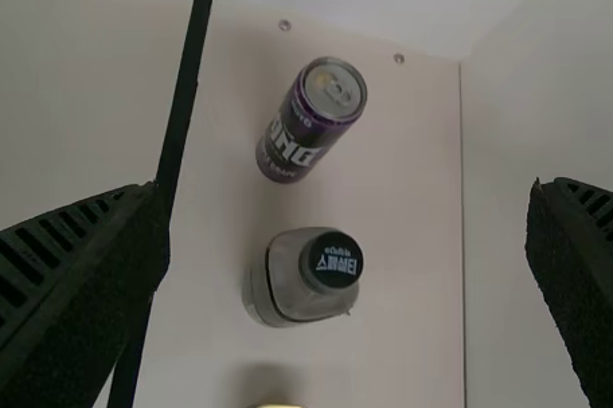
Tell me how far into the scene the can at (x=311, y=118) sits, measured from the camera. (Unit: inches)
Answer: 15.7 in.
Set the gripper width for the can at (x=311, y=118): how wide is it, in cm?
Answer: 5.3 cm.
